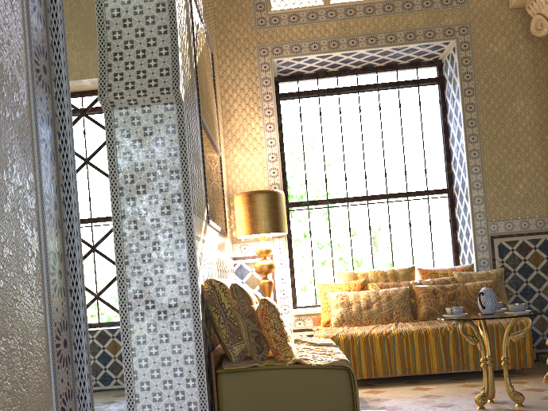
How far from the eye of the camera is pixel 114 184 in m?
6.02

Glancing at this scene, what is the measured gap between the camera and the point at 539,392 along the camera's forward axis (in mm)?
8166

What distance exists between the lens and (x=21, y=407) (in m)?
1.91

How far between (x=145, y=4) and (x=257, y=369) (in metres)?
3.34

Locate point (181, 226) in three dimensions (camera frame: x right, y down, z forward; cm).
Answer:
(-79, 18, 599)

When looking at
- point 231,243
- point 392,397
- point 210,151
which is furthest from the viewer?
point 231,243

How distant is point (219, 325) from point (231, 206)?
464 centimetres

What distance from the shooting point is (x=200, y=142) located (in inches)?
293

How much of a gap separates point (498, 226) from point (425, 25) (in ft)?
10.8

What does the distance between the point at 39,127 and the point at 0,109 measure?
309 mm

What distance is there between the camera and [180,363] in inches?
231

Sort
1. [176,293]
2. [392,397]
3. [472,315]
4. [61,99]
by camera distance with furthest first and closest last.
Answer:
[392,397] > [472,315] > [176,293] > [61,99]

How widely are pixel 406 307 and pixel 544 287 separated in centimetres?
230

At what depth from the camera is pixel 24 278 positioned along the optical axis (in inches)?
80.4

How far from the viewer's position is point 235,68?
37.0 ft

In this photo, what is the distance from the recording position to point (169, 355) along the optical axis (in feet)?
19.3

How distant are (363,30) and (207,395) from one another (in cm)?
722

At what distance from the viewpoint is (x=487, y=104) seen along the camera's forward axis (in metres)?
11.1

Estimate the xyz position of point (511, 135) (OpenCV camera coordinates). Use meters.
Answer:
(3.57, -1.03, 11.10)

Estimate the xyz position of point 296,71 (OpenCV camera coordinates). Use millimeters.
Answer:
(357, -2215, 12035)

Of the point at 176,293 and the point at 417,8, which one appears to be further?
the point at 417,8

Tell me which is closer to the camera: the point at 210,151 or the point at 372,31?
the point at 210,151
